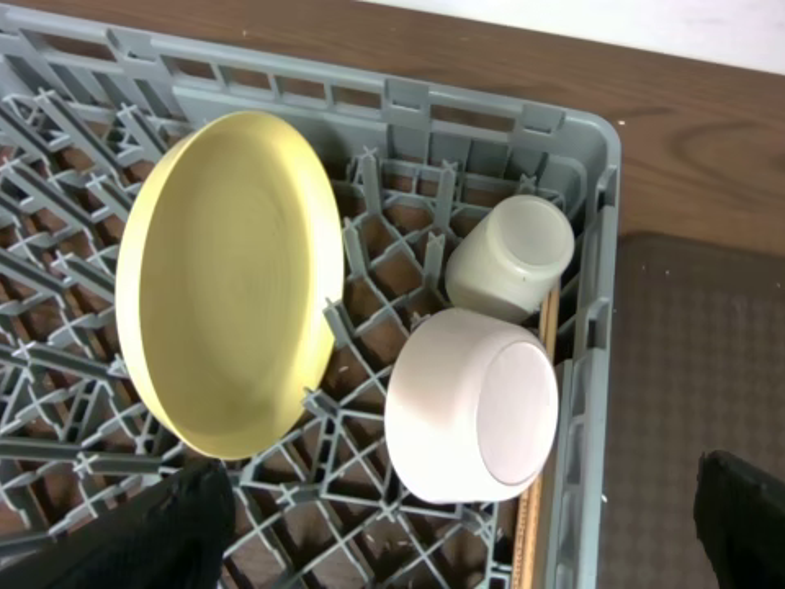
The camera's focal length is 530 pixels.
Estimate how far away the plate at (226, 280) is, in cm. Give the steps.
Actual size ~ 17.3 cm
Edges: (197, 450), (260, 112)
Size in the image = sqrt((260 - 197)**2 + (450 - 112)**2) = 344 px
Distance = focal length * actual size / size in the image = 530 * 17.3 / 344 = 26.7 cm
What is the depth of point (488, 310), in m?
0.357
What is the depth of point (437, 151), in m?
0.418
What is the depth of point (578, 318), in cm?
35.6
